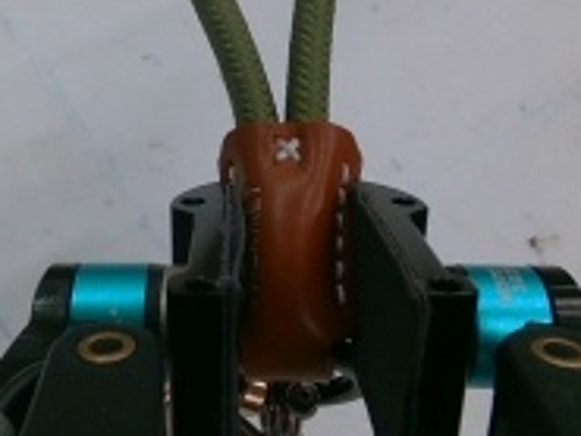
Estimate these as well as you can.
| the keychain at (284, 255) depth | 9.0 cm |
| the surface at (290, 356) or the surface at (136, 239) farther away | the surface at (136, 239) |
| the surface at (146, 205) z distance from camera | 22.0 cm |
| depth reading for the surface at (152, 123) | 23.2 cm |
| proximity winner the surface at (299, 142) vs the surface at (387, 58) | the surface at (299, 142) |
| depth reading for the surface at (353, 20) | 27.4 cm |
